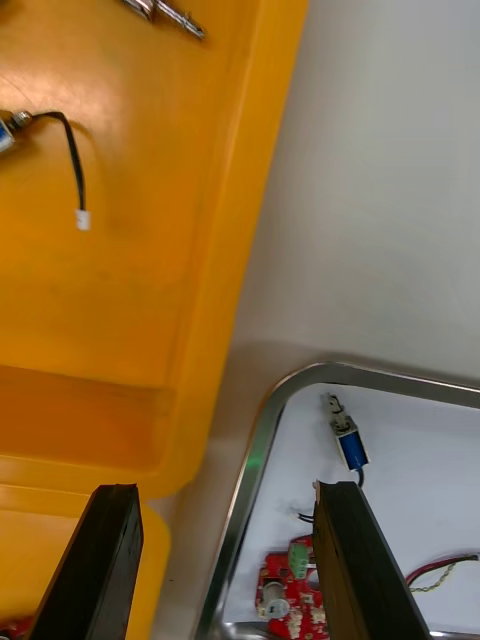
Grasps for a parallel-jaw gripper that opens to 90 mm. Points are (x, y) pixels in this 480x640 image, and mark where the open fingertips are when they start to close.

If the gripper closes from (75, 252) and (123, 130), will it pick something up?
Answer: Yes

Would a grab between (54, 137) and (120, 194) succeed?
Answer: No

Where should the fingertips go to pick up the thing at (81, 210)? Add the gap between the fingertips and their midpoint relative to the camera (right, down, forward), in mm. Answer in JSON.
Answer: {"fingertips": [[60, 173], [113, 155]], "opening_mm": 26, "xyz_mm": [-68, -69, 185]}

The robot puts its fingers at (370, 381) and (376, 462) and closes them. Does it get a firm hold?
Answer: No

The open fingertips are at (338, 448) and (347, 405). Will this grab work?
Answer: No

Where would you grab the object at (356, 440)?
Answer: [[315, 438], [370, 417]]

